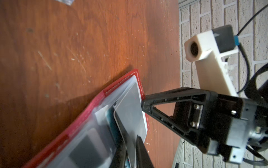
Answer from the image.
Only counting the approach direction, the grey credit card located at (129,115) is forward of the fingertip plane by 1.4cm.
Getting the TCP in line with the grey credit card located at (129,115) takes 0.1cm to the left and 2.0cm up.
